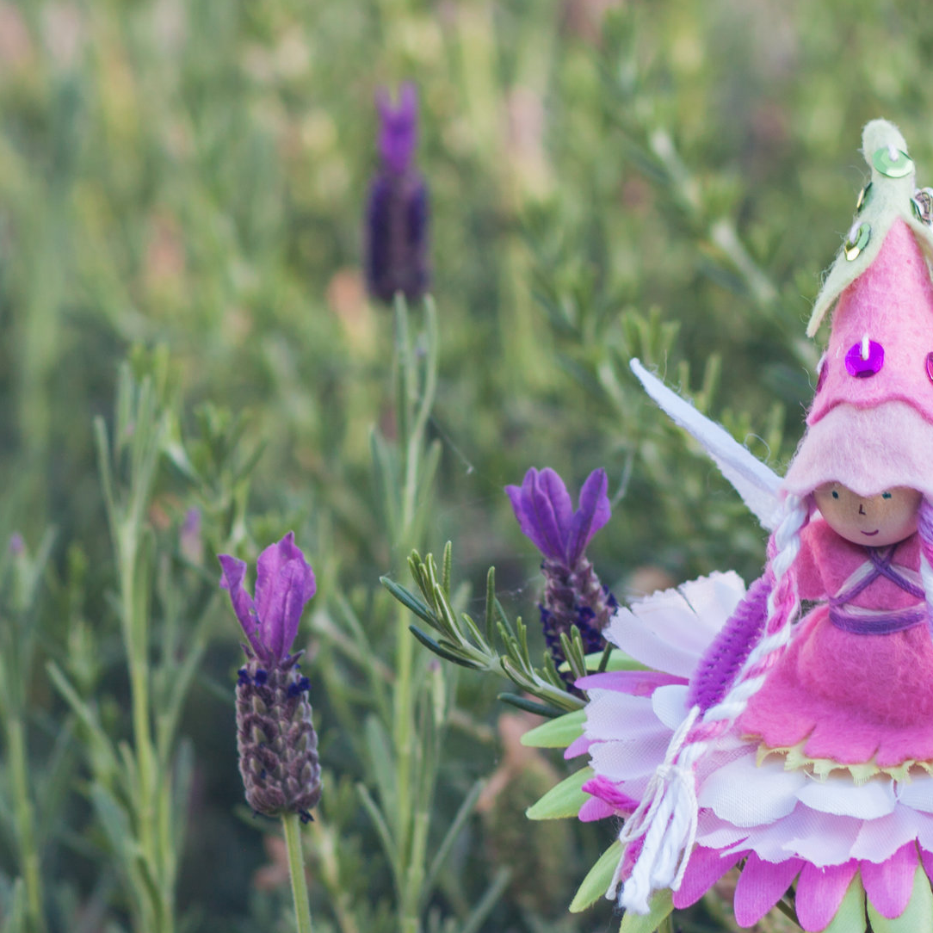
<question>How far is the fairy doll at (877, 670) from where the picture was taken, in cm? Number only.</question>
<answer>42.5</answer>
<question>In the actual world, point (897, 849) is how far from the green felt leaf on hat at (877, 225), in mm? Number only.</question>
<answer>93</answer>
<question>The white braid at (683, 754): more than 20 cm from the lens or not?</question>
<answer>Yes</answer>
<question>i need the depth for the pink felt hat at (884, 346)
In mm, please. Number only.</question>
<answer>423</answer>
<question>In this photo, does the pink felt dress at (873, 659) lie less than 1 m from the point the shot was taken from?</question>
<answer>Yes</answer>
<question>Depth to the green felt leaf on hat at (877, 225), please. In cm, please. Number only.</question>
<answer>42.8</answer>
